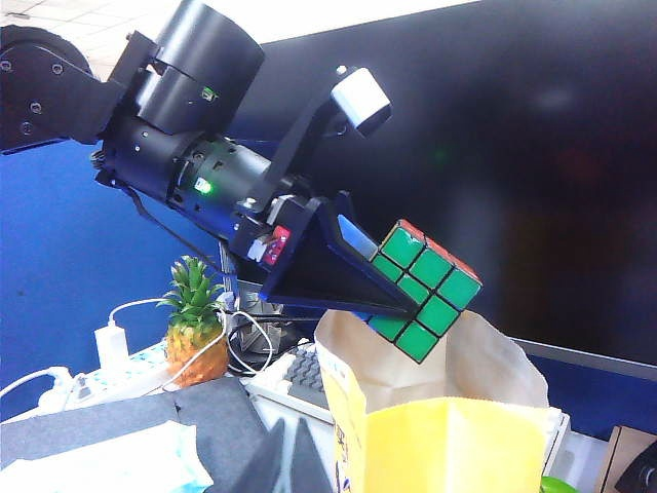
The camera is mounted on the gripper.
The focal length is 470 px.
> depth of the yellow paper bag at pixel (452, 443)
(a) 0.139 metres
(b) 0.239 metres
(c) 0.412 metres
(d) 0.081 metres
(b) 0.239 metres
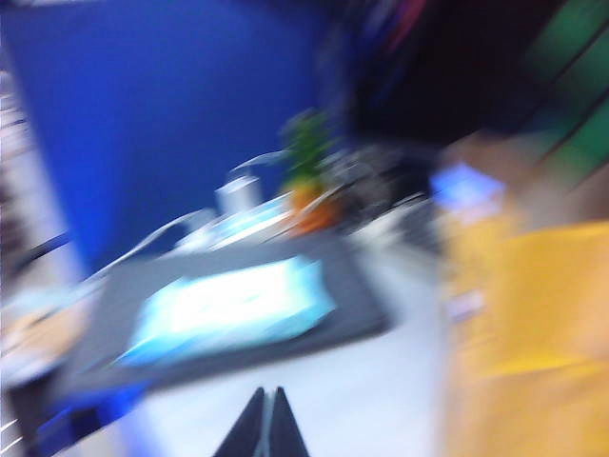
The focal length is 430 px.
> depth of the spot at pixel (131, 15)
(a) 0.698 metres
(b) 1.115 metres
(a) 0.698 metres
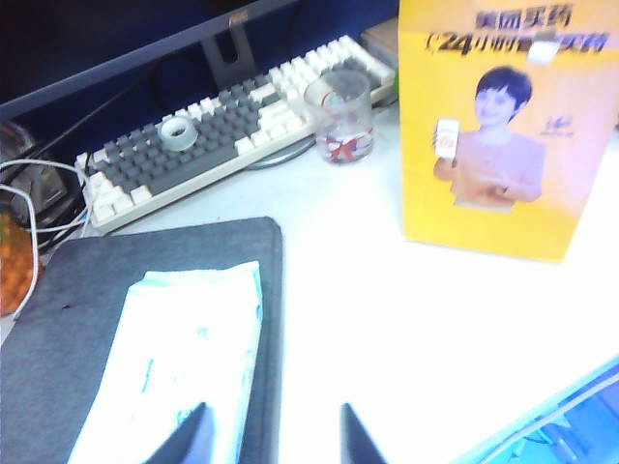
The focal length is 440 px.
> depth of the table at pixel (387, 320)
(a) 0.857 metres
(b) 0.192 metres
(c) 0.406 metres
(c) 0.406 metres
